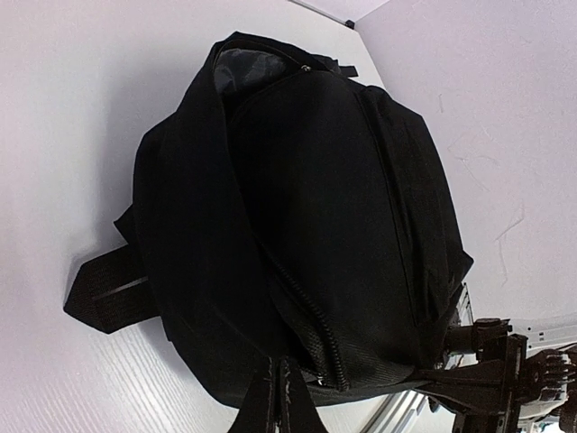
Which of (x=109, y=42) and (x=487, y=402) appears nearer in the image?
(x=487, y=402)

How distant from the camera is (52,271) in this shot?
17.5 centimetres

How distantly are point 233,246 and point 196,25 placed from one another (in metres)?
0.319

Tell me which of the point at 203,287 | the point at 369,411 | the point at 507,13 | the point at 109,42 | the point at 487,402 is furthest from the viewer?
the point at 507,13

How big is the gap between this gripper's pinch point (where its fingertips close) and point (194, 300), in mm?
81

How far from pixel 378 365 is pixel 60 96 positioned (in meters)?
0.315

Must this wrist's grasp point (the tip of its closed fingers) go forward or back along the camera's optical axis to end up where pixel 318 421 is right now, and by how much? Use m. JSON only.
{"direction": "back", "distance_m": 0.035}

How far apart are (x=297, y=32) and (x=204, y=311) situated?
502 millimetres

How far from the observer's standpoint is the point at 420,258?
248 mm

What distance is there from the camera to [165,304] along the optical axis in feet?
0.572

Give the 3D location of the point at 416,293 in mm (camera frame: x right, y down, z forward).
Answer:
(116, 71, 239)

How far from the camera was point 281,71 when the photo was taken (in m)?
0.221

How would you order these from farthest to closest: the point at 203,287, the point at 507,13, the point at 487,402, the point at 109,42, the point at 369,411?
the point at 507,13, the point at 369,411, the point at 109,42, the point at 487,402, the point at 203,287

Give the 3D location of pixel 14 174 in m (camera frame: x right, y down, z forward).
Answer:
(-0.197, -0.027, 0.167)

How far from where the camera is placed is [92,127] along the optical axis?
8.63 inches

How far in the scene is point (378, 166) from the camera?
240mm

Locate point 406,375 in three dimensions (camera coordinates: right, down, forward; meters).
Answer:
(0.092, 0.120, 0.190)

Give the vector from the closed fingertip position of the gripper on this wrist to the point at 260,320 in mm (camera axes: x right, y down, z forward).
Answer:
(-10, -1, 42)

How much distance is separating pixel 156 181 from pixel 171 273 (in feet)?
0.186

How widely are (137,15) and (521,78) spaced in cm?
73.0

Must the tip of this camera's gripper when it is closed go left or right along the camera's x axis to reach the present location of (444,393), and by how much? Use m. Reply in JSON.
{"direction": "right", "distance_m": 0.134}

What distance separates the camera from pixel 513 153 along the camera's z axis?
0.544 meters

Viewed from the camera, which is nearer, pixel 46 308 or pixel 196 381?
pixel 46 308

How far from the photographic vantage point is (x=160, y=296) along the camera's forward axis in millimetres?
175

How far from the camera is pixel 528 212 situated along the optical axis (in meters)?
0.542

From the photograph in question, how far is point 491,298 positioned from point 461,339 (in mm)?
209
